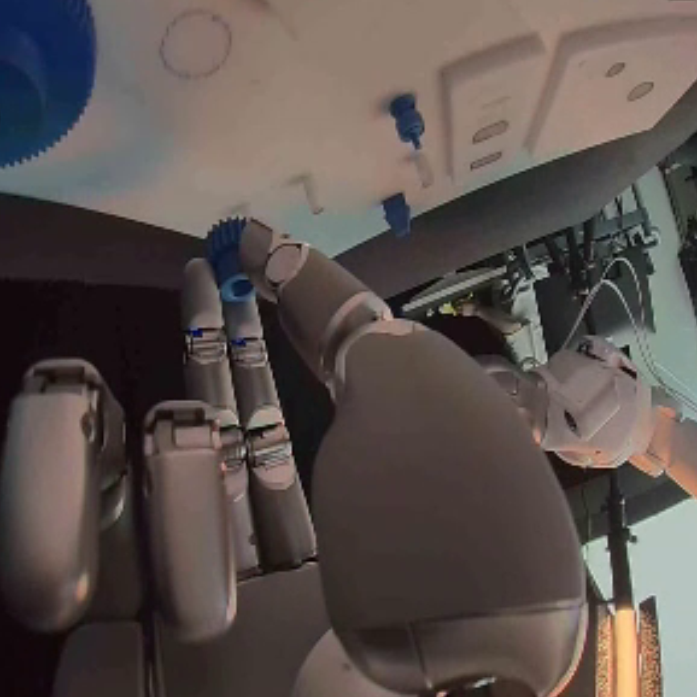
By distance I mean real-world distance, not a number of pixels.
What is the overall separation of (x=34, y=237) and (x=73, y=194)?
4.4 centimetres

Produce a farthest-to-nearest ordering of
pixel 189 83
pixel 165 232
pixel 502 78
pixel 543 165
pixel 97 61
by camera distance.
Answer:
pixel 543 165
pixel 165 232
pixel 502 78
pixel 189 83
pixel 97 61

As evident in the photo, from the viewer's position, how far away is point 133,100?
0.089 m

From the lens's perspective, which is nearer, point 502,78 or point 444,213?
point 502,78

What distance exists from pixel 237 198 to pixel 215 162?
0.122ft

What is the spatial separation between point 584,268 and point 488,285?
94.7 centimetres

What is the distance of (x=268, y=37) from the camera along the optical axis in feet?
0.302

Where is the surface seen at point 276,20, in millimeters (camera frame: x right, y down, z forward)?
(-22, -88, 87)

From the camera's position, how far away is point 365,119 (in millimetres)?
155

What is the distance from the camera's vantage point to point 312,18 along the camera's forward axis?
9.0 centimetres

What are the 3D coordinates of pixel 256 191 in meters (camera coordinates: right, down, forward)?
(-0.053, -0.075, 0.180)

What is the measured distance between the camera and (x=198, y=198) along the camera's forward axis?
163 mm

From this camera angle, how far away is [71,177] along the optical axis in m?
0.102

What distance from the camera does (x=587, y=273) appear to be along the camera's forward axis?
71.2cm

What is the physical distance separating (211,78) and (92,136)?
5.0 cm

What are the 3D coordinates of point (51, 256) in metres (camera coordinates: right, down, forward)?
(-0.178, -0.049, 0.144)

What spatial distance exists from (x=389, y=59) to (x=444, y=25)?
0.086ft

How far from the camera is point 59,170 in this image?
0.094m

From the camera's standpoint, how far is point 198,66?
91 millimetres

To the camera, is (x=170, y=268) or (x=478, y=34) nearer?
(x=478, y=34)

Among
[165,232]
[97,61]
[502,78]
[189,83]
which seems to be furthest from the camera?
[165,232]

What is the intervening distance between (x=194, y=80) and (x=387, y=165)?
0.138 metres

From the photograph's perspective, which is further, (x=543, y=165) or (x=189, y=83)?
(x=543, y=165)
